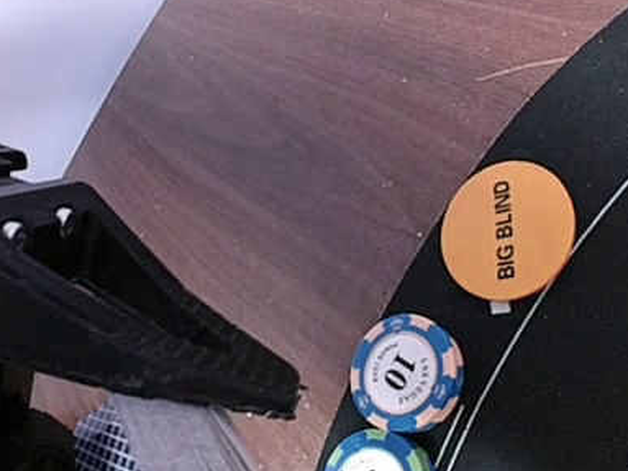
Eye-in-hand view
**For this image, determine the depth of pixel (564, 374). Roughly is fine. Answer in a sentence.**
It's 15 centimeters away.

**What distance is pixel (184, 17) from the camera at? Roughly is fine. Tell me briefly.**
Roughly 41 centimeters from the viewpoint.

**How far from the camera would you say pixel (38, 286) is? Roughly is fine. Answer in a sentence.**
The depth is 9 centimeters.

